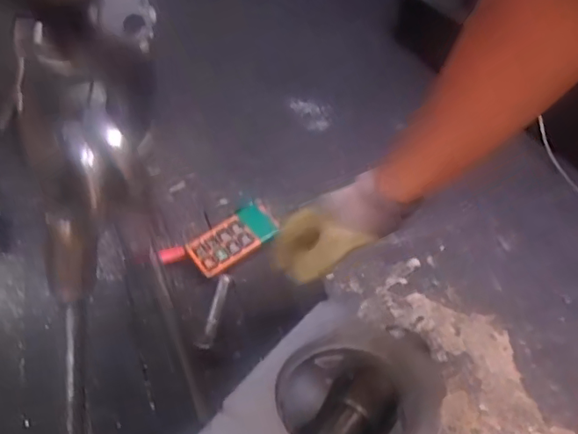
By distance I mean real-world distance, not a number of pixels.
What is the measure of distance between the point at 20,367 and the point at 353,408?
0.482 meters

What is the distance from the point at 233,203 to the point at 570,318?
0.931 meters

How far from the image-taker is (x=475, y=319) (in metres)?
1.274

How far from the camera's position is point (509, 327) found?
1.254m

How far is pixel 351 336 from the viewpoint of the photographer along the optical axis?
662mm

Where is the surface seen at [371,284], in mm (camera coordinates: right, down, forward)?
(200, 164, 1353)

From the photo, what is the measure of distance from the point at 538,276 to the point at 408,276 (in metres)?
0.320

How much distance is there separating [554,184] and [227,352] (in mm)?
1053

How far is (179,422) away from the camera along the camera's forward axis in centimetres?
75.1

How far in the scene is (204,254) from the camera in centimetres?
92.0

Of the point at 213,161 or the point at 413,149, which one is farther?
the point at 213,161

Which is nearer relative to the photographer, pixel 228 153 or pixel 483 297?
pixel 483 297

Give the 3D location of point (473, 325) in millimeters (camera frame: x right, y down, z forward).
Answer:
(418, 245, 1256)

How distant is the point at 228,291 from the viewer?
2.894 feet

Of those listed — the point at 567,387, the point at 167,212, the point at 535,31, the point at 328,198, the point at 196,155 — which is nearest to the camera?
the point at 535,31

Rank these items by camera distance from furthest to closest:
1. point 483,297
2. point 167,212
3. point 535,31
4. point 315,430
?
point 167,212, point 483,297, point 315,430, point 535,31

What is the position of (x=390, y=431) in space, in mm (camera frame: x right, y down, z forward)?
(116, 246, 637)

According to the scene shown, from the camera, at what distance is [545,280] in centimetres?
135.3

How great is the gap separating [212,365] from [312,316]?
227mm

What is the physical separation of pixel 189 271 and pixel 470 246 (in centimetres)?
81.6

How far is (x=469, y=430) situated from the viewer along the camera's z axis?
105.5 cm

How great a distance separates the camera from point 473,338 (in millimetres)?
1224
